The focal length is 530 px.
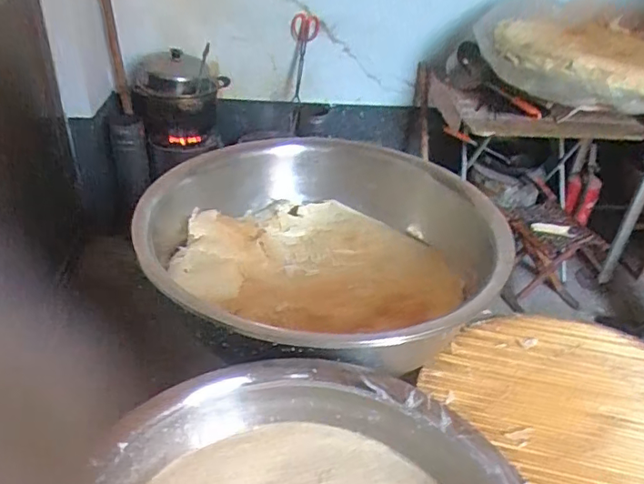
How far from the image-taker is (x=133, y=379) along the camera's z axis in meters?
0.878

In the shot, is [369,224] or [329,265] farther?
[369,224]

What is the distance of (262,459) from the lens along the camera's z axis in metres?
0.719

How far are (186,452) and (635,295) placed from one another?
2012 millimetres

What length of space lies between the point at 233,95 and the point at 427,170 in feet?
3.547

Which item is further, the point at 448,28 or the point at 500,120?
the point at 448,28

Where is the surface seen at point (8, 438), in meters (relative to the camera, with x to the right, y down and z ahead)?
(-0.448, 0.280, 0.763)

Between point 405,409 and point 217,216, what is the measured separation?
0.647m

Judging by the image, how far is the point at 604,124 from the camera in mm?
1731

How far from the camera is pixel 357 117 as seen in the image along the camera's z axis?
2069 mm

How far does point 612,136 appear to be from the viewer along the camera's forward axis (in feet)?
5.910

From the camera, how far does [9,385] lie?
83.4cm

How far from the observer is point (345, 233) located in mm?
1222

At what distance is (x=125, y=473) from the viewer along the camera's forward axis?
25.21 inches

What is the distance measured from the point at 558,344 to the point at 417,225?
387 millimetres

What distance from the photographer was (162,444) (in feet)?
2.250

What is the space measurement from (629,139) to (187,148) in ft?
5.110

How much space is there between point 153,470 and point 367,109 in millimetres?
1631

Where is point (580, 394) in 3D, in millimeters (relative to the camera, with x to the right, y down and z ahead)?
(462, 272, 953)

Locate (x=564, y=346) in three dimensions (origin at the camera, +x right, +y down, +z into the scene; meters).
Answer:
(0.472, 0.203, 1.040)

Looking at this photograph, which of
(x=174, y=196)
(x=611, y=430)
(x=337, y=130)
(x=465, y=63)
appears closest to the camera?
(x=611, y=430)

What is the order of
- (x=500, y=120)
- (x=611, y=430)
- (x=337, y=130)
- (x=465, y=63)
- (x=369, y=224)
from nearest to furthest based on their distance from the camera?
(x=611, y=430)
(x=369, y=224)
(x=500, y=120)
(x=465, y=63)
(x=337, y=130)
